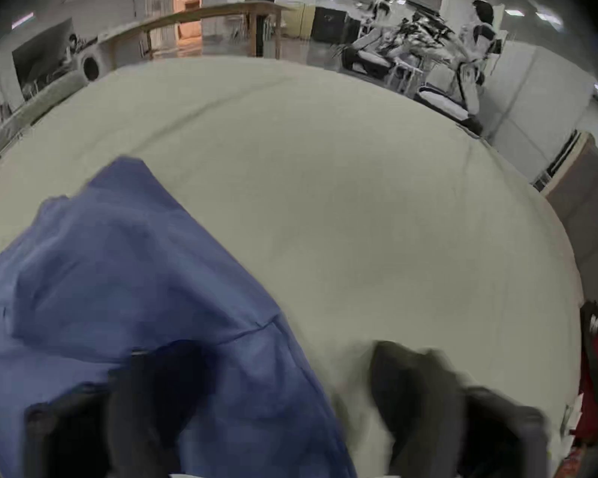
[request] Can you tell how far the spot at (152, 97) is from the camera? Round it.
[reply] 0.27 m.
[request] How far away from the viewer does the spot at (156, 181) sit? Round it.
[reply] 0.14 m.
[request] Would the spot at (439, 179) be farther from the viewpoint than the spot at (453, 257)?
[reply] Yes.
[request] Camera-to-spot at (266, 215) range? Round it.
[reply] 0.14 m.
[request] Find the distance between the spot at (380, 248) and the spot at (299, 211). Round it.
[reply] 0.06 m.
